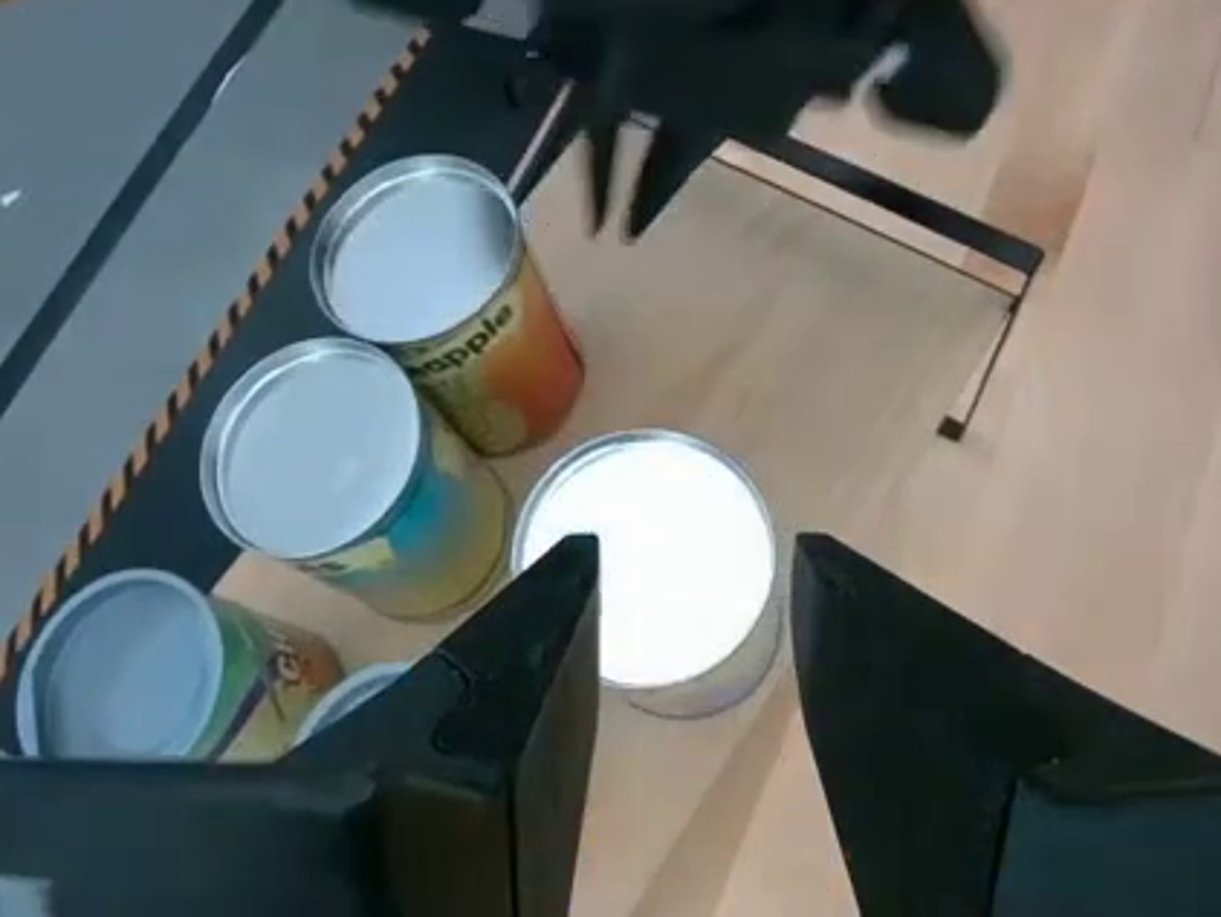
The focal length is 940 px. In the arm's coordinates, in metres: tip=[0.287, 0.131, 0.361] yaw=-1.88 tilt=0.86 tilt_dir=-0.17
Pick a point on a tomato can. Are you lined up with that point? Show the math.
Tomato can: at (649, 493)
Going straight down, the gripper lands at: (757, 824)
Offset right in the image ≈ -0.018 m
Offset up in the image ≈ 0.063 m
Image right, in the arm's axes = (cos(yaw), sin(yaw)) = (cos(-1.88), sin(-1.88)) = (-0.304, -0.953)
Image up, in the arm's axes = (-sin(yaw), cos(yaw)) = (0.953, -0.304)
Move = offset right · image right + offset up · image up = -0.018 · (-0.304, -0.953) + 0.063 · (0.953, -0.304) = (0.066, -0.002) m
New position = tip + move = (0.287, 0.131) + (0.066, -0.002) = (0.353, 0.129) m
Distance to move = √(0.066² + (-0.002)²) = 0.066 m
Lined up (within 0.02 m)? 0.066 ≥ 0.02, so no
